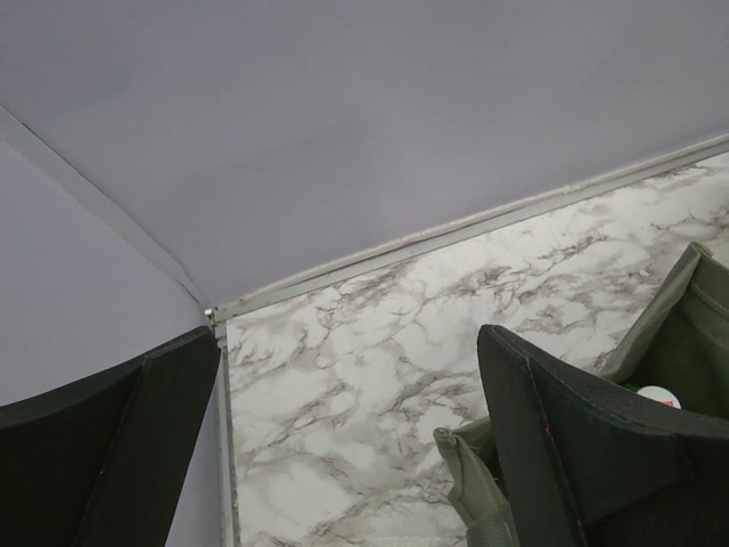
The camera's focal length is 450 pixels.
Along the camera's viewing axis, the point at <452, 243> is 68.8 centimeters out.
From the lens, the point at <34, 202> is about 45.0 centimeters away.
From the viewpoint of this photo, the point at <261, 76> is 46.6 centimeters away.
As far as I can tell, the point at <209, 527> is 54.7 centimeters from the camera.
The estimated depth of the point at <489, 398> from the camera is 13.8 centimeters.
Ranking the point at <175, 116> and the point at <247, 253> by depth, the farther comes out as the point at <247, 253>.
